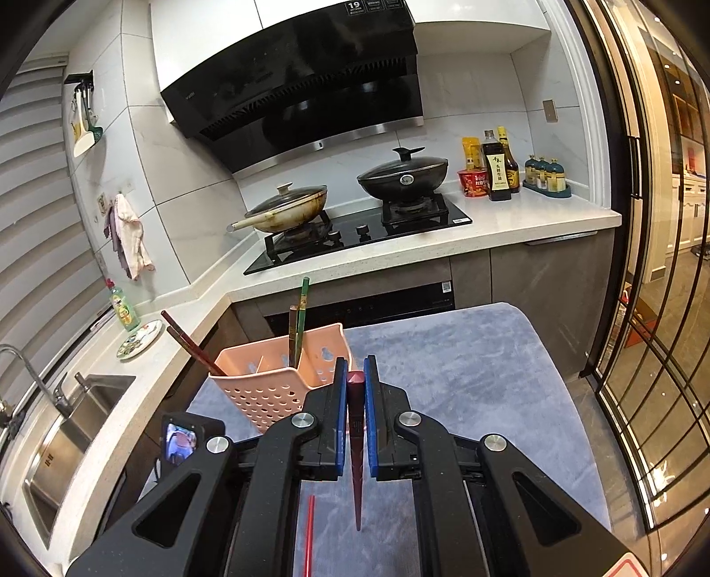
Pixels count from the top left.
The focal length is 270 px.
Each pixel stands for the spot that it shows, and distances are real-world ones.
Going straight from the spot at pixel (x=460, y=304) to the spot at pixel (x=396, y=311) covers 8 inches.
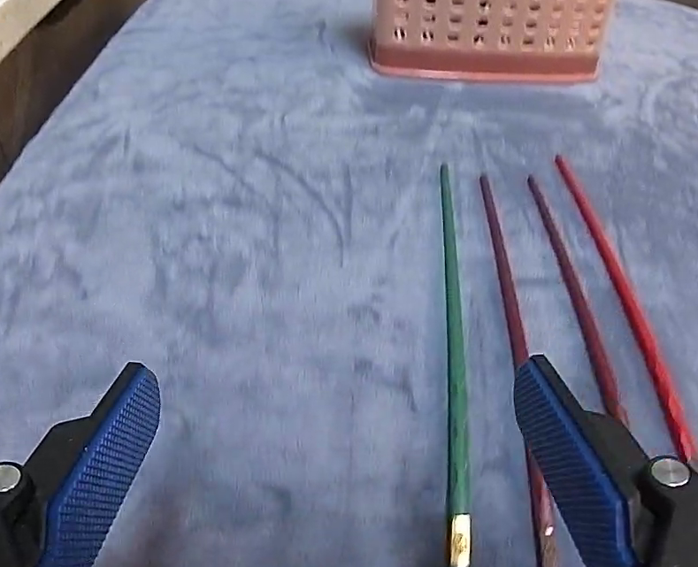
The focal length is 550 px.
Going straight from the spot at pixel (x=429, y=155) to the spot at pixel (x=511, y=329) covers 5 inches.
